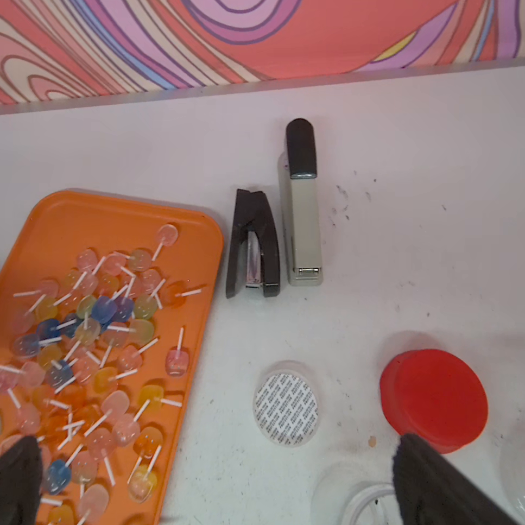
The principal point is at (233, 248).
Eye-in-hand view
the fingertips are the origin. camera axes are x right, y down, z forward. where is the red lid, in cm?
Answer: (16.0, 5.7, 17.7)
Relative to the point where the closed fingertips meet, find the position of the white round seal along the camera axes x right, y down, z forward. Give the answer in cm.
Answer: (5.4, 7.1, 21.4)
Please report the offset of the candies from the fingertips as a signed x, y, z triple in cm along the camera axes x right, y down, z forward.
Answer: (-12.5, 5.5, 23.6)
